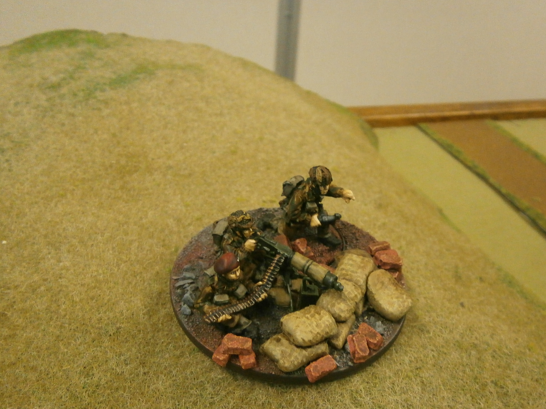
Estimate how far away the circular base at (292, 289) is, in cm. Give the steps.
Endpoints: (169, 295), (410, 295)
True size ≈ 6.2 cm
Size in the image = 410 - 169 = 241 px
Focal length ≈ 580 px
Depth = focal length · true size / size in the image = 580 · 6.2 / 241 = 14.9 cm
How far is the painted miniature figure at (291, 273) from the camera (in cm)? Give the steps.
Endpoints: (201, 349), (387, 241)
True size ≈ 5.2 cm
Size in the image = √((387 - 201)² + (349 - 241)²) = 215 px
Depth = focal length · true size / size in the image = 580 · 5.2 / 215 = 14.0 cm
